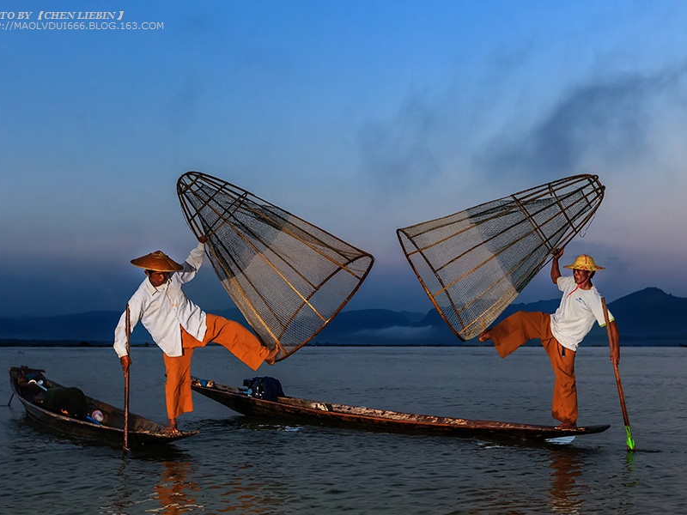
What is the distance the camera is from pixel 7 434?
11.7m

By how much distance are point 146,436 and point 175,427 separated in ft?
1.22

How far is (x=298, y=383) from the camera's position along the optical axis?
27.4m

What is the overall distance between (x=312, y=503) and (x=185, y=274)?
3.47 meters

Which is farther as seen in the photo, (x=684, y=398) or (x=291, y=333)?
(x=684, y=398)

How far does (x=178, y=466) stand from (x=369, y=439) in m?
3.24

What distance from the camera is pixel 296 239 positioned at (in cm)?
928

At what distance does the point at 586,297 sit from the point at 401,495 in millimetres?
3352

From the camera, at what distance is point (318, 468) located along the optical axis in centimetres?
868

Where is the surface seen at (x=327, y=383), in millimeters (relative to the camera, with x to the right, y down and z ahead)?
(-618, 4903, 27385)

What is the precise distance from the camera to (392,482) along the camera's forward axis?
780cm

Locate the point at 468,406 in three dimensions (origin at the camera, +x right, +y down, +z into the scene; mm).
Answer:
(3145, 3751, 17647)

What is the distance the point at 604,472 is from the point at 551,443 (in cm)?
168

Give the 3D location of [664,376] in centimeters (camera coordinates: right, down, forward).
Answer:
(1479, 549, 3221)

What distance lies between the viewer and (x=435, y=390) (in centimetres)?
2309

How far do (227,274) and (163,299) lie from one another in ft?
3.35

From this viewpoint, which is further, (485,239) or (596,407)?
(596,407)

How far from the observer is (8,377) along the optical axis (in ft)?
94.2

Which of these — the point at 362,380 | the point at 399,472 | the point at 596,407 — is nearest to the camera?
the point at 399,472

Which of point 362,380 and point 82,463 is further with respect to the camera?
point 362,380

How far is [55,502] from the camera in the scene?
23.0ft

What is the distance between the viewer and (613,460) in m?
9.02

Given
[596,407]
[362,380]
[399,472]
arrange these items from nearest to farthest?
1. [399,472]
2. [596,407]
3. [362,380]
